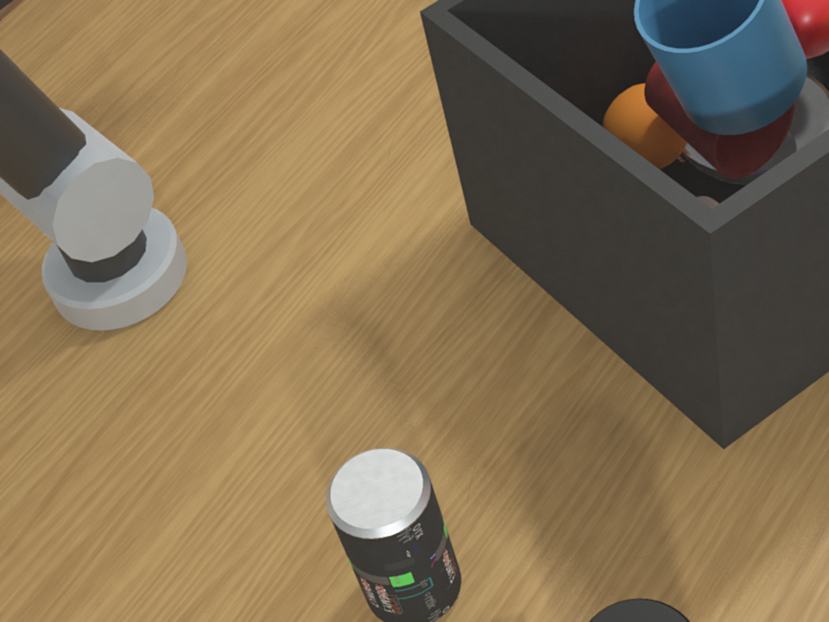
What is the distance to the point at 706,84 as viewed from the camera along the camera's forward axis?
95.6 centimetres

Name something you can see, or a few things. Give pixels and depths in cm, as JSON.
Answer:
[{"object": "can", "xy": [395, 536], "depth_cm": 89.6}]

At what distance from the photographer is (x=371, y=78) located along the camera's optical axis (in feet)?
4.445

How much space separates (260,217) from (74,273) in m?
0.164

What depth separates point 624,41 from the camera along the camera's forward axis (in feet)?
3.843

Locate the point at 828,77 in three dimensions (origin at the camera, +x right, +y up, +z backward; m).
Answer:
(0.344, 0.194, -1.238)

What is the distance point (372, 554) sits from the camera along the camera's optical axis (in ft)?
2.986

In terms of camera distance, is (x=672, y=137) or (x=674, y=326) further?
(x=672, y=137)

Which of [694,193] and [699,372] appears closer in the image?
[699,372]

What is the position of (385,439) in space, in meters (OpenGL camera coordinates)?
(-0.021, -0.094, -1.089)

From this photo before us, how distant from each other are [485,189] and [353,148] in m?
0.201

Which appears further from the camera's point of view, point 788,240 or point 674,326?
point 674,326

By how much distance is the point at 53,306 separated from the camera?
1.244 meters

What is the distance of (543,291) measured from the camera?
45.31 inches

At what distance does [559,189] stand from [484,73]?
94mm

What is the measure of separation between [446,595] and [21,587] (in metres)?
0.318

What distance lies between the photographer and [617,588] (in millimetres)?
974

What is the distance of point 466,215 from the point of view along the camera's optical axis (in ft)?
4.001
